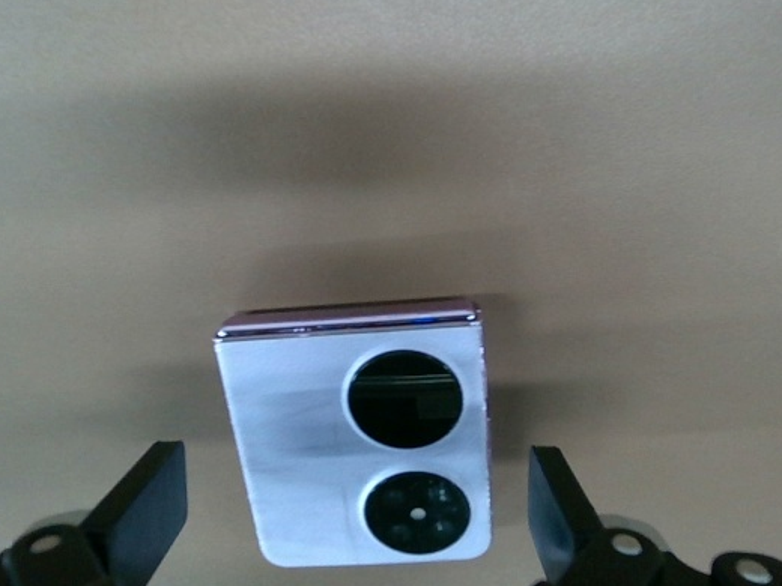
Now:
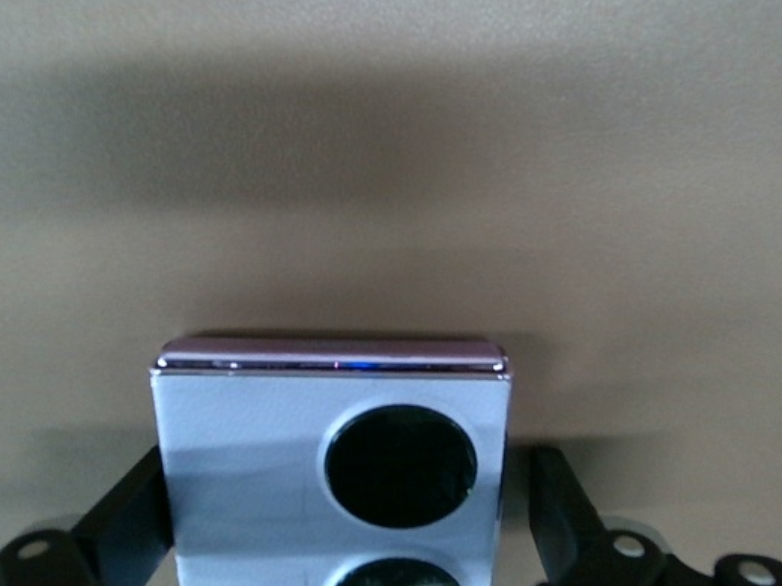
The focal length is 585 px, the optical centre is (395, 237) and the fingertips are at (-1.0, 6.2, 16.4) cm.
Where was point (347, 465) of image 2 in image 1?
[365, 400]
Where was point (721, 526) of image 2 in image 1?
[674, 457]
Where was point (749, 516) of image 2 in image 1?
[697, 448]
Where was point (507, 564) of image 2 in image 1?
[504, 490]
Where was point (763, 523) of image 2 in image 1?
[708, 455]
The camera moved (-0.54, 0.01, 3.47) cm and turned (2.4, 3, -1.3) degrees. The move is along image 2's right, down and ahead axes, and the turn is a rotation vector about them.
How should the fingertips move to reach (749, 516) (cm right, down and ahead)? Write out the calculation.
Match in image 1: (697, 448)
Lens distortion: small
Without the rotation = (697, 448) rotated by (-2.4, -3, 1.3) degrees = (659, 477)
Shift in x = 659 - 749 = -90 px
Pixels from centre = 659 - 395 = 264 px
Depth = (focal length · move right - pixels from centre · move ahead) / shift = (585 · (-0.54) - 264 · 3.47) / (-90) = (-315.9 - 916.08) / (-90) = -1231.98 / (-90) = 13.7 cm
Right of the camera = (x - centre x) · depth / focal length = (749 - 395) · 13.7 / 585 = 8.3 cm
Down from the camera = (y - centre y) · depth / focal length = (516 - 237) · 13.7 / 585 = 6.5 cm
Offset = (right, down, depth) - fingertips = (8.3, 6.5, 13.7) - (-1.0, 6.2, 16.4) = (9.3, 0.3, -2.7) cm
Would the fingertips close on that exact spot? no
